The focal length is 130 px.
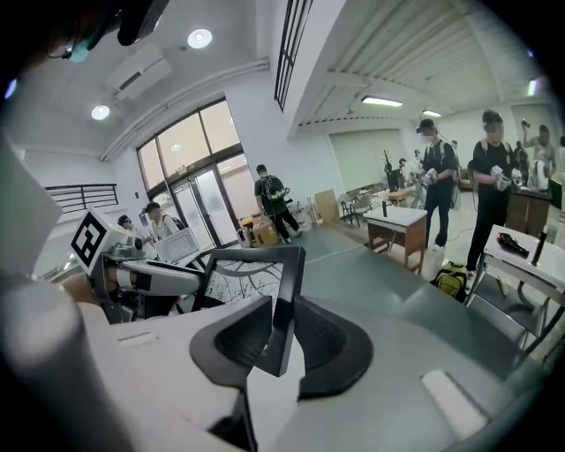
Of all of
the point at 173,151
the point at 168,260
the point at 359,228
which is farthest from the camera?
the point at 173,151

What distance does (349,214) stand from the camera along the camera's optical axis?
3.508 meters

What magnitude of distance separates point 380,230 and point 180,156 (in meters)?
5.077

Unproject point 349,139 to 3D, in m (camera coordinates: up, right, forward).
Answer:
(2.683, 2.041, 3.368)

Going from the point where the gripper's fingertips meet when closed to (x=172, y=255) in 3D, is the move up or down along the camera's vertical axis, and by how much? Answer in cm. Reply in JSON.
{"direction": "down", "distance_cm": 24.4}

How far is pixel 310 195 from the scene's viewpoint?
11.728ft

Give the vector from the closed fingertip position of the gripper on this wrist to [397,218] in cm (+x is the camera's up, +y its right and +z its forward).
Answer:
(14.7, 115.8, 97.3)

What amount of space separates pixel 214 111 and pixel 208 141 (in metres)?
0.998

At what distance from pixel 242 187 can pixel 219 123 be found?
2.088 m

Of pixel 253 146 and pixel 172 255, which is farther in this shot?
pixel 253 146

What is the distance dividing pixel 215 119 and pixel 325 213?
4.257 m

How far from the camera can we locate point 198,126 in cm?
299.0

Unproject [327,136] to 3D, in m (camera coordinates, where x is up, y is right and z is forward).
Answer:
(2.612, 1.281, 3.251)

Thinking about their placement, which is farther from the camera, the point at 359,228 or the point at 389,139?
the point at 389,139

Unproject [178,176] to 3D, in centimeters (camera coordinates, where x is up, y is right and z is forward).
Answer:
(152.8, -304.6, 319.7)

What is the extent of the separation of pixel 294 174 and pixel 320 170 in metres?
0.740

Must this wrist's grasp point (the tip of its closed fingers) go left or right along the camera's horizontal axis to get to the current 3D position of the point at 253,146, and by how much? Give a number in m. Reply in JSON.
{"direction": "left", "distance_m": 0.747}

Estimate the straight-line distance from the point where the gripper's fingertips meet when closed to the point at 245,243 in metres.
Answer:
3.042

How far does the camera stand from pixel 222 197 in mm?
3604

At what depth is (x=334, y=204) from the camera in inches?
145.38

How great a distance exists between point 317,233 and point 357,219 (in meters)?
1.061

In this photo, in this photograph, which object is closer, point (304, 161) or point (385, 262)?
point (385, 262)

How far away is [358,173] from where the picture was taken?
3650 mm

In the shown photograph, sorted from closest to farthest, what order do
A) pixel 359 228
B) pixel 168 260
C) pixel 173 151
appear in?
1. pixel 168 260
2. pixel 359 228
3. pixel 173 151

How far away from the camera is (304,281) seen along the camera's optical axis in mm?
1493

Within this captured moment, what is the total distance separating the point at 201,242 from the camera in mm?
3825

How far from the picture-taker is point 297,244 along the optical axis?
2556 mm
